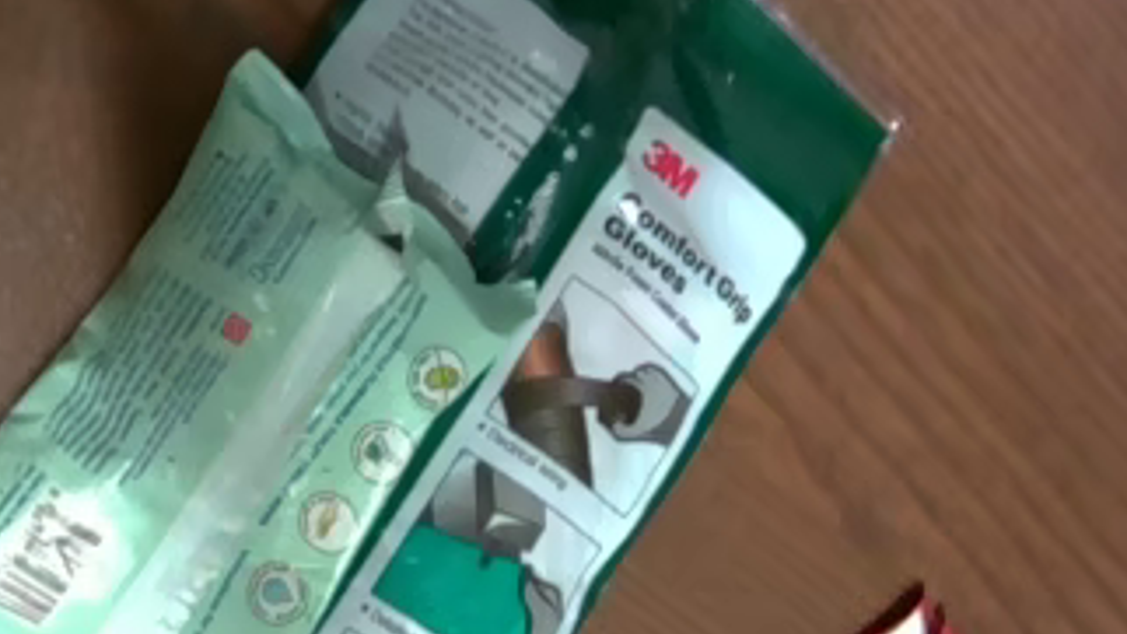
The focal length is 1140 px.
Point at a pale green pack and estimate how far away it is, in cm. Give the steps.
Location: (131, 548)
Edges: (71, 342), (350, 548)
Span in the image = √((350 - 71)² + (548 - 342)²) = 347 px
Physical span ≈ 6.9 cm
Distance = focal length · physical span / span in the image = 1140 · 6.9 / 347 = 22.7 cm
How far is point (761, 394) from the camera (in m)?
0.303
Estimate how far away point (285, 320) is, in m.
0.221
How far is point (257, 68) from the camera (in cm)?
23.0
